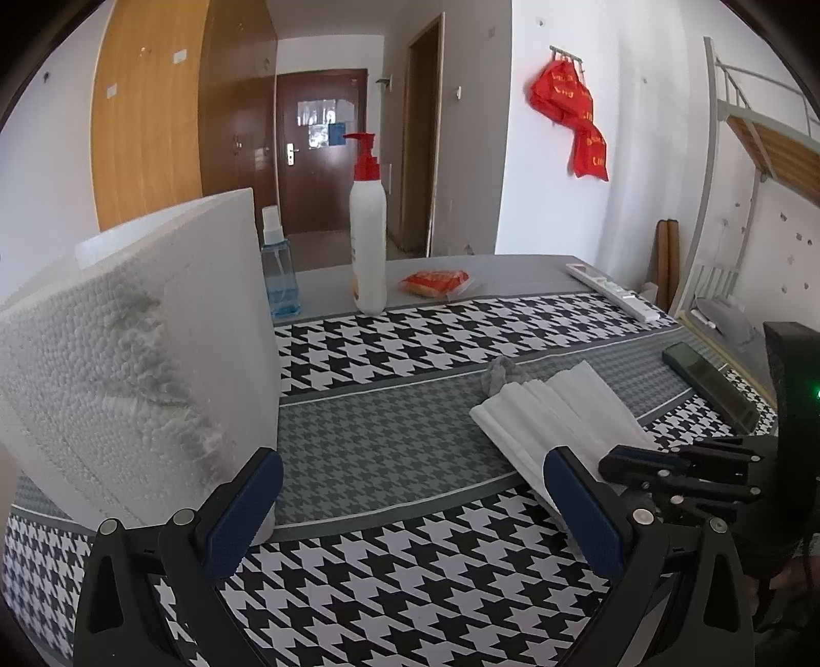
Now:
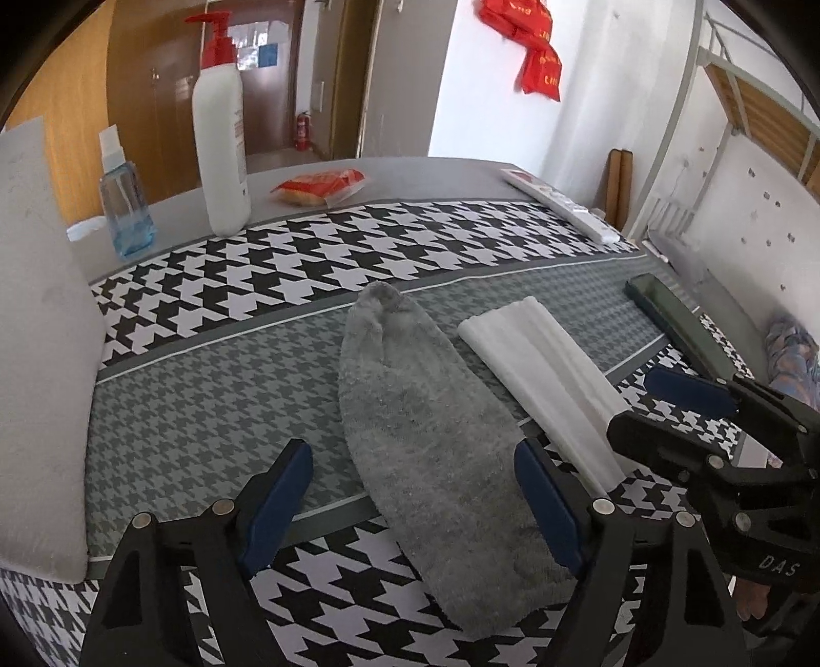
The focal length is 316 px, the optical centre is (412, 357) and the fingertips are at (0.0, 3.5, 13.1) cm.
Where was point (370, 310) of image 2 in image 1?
[502, 372]
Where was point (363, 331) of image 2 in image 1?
[500, 384]
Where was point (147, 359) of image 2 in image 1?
[330, 395]
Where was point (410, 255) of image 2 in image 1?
[511, 340]
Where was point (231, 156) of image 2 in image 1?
[381, 255]
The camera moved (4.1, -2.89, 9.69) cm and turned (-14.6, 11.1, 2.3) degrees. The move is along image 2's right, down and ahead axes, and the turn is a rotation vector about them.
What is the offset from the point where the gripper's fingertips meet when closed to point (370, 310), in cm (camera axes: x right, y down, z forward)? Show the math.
Same point in image 1: (502, 372)
Lens distortion: too large to triangulate
Estimated depth ≈ 15.0 cm
Right of the camera = (x - centre x) × depth / focal length = (370 - 412) × 15.0 / 316 = -2.0 cm
Down from the camera = (y - centre y) × depth / focal length = (310 - 357) × 15.0 / 316 = -2.2 cm
From the fingertips = (right, down, depth) - fingertips = (-2.0, -2.2, 15.0) - (0.0, 3.5, 13.1) = (-2.0, -5.7, 1.9) cm
Would closing now pinch that exact spot? no
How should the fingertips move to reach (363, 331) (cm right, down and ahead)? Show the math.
Same point in image 1: (500, 384)
Lens distortion: too large to triangulate
Estimated depth ≈ 14.0 cm
Right of the camera = (x - centre x) × depth / focal length = (363 - 412) × 14.0 / 316 = -2.2 cm
Down from the camera = (y - centre y) × depth / focal length = (331 - 357) × 14.0 / 316 = -1.2 cm
From the fingertips = (right, down, depth) - fingertips = (-2.2, -1.2, 14.0) - (0.0, 3.5, 13.1) = (-2.2, -4.7, 0.9) cm
Would closing now pinch that exact spot? no
